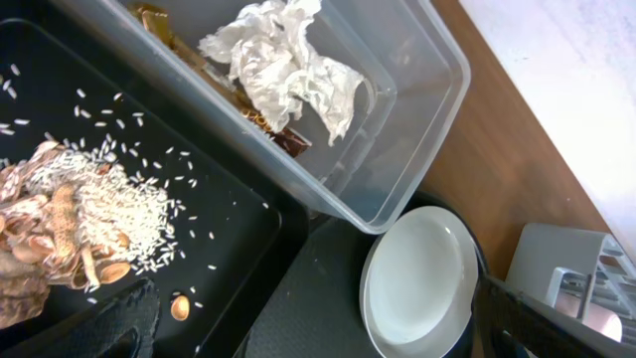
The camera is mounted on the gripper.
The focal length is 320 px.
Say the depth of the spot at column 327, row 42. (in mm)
The spot at column 327, row 42 sits about 335 millimetres away.
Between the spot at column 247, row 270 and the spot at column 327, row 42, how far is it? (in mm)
Straight line: 241 millimetres.
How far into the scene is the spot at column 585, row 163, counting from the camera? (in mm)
Its depth is about 573 millimetres.
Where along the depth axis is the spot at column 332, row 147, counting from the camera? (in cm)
About 33.8 centimetres from the camera.
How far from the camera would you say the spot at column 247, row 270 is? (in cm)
The depth is 29.3 centimetres.
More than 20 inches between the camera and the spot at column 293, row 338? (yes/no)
no
